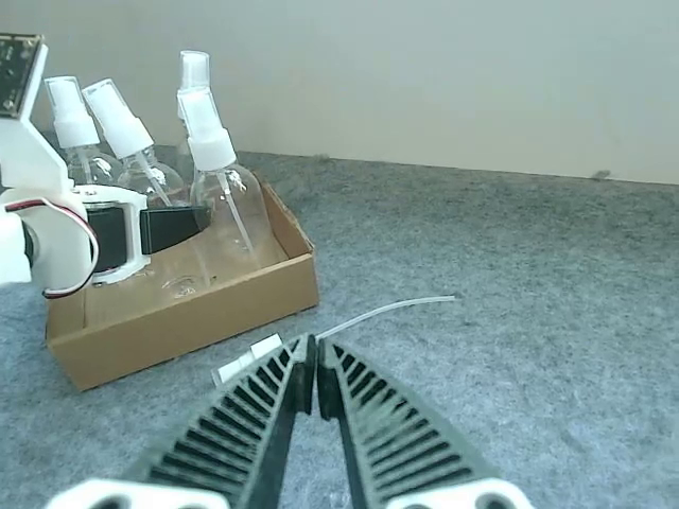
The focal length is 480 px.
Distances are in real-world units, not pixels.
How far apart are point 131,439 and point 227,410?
19.2 centimetres

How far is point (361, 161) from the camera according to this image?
0.498 metres

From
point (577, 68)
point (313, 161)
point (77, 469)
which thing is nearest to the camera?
point (77, 469)

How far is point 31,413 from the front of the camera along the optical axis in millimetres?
270

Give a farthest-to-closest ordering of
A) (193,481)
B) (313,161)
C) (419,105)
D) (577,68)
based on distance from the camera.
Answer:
(313,161) > (419,105) > (577,68) > (193,481)

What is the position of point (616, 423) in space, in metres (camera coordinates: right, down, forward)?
(0.126, 0.080, 0.228)

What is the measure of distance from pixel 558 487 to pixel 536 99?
310mm

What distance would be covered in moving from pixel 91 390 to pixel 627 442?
28.4cm

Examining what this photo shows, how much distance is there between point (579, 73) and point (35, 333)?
17.53 inches

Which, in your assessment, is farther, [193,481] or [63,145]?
[63,145]

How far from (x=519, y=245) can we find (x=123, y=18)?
18.92 inches

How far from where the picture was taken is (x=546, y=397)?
244mm

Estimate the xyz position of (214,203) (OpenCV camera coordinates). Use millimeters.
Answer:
(-78, -30, 274)

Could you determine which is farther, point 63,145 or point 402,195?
point 402,195

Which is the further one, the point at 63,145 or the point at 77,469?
the point at 63,145

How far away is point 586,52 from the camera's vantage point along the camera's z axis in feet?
1.214

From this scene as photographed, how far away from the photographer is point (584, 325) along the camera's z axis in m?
0.281

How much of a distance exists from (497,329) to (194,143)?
0.203m

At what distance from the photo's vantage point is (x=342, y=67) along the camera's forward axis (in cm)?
45.6

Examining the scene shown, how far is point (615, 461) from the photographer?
0.213 meters

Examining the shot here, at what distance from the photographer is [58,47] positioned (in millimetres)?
585

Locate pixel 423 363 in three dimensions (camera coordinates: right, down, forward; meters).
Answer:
(0.041, 0.061, 0.271)

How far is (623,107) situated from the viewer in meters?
0.381
